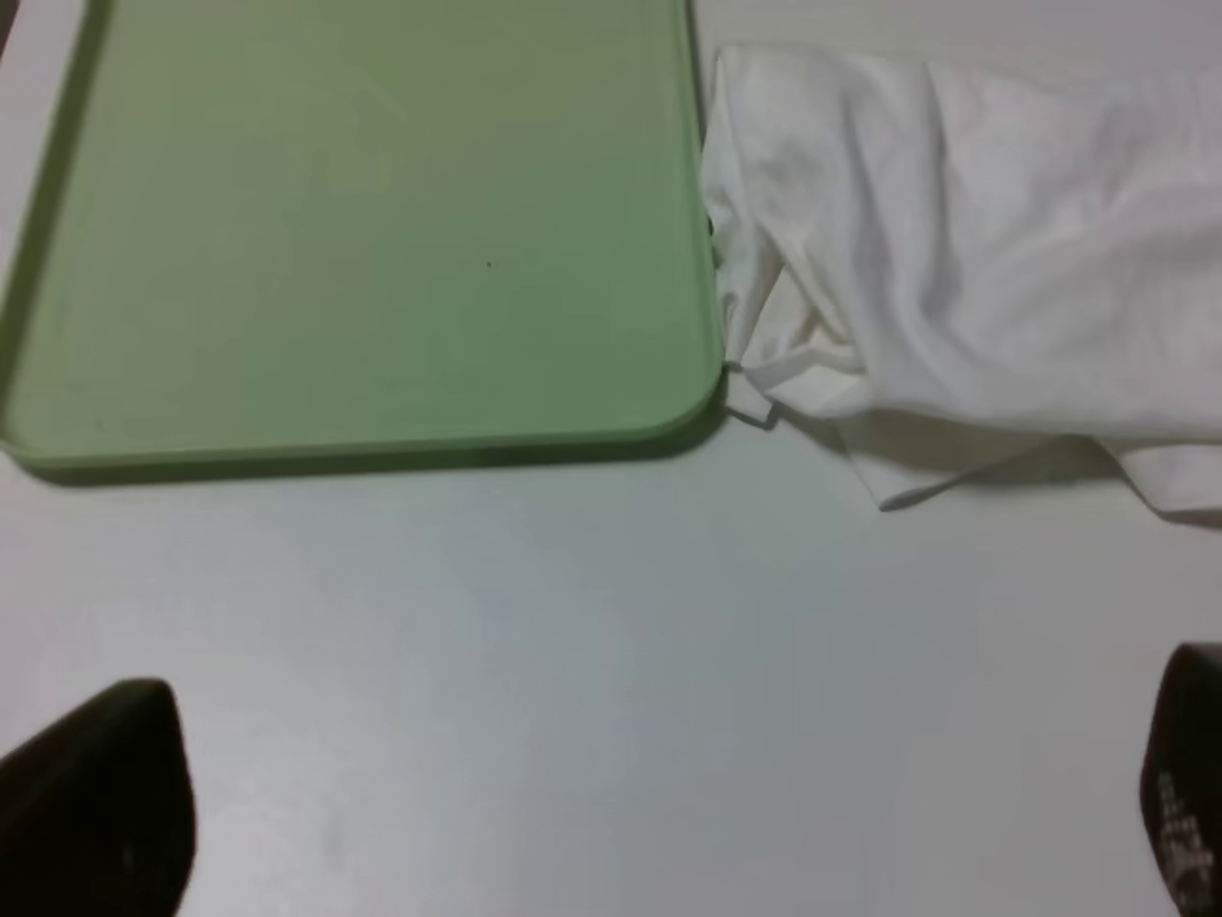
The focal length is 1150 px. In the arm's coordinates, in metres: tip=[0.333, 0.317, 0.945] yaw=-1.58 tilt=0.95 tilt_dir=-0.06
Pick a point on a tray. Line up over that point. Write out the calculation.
Tray: at (354, 228)
Spot straight below the gripper: below the image
Gap right in the image ≈ -0.082 m
Gap up in the image ≈ 0.248 m
Image right, in the arm's axes = (cos(yaw), sin(yaw)) = (cos(-1.58), sin(-1.58)) = (-0.009, -1.000)
Image up, in the arm's axes = (-sin(yaw), cos(yaw)) = (1.000, -0.009)
Move = gap right · image right + gap up · image up = -0.082 · (-0.009, -1.000) + 0.248 · (1.000, -0.009) = (0.249, 0.080) m
New position = tip + move = (0.333, 0.317) + (0.249, 0.080) = (0.582, 0.397) m
Distance to move = √(0.249² + 0.080²) = 0.262 m
Lined up before moving (within 0.02 m)? 0.262 ≥ 0.02, so no
